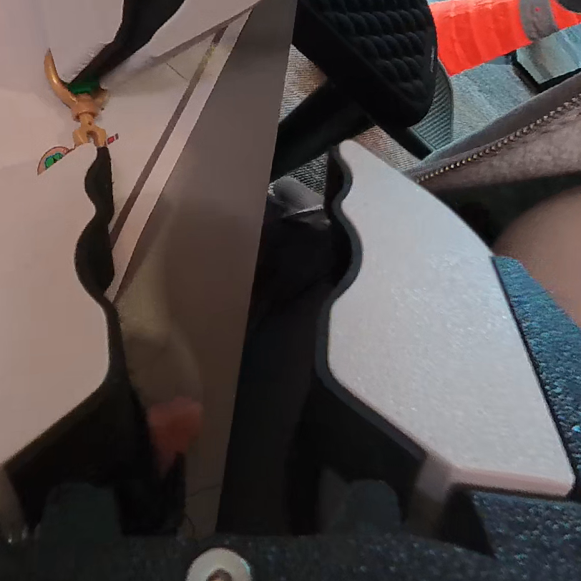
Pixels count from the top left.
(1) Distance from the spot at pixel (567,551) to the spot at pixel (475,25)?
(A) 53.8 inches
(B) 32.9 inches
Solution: A
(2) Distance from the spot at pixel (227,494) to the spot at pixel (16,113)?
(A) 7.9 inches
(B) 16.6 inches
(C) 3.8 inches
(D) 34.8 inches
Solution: A
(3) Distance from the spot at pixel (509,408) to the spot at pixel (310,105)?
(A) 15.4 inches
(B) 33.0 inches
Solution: A
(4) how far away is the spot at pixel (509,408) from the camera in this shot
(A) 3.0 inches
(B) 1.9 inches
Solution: A
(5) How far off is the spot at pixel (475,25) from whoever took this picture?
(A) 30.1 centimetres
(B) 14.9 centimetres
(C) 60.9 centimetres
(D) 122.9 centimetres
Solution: D
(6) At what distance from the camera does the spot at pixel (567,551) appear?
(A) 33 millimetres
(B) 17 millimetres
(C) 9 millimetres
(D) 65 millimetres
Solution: D
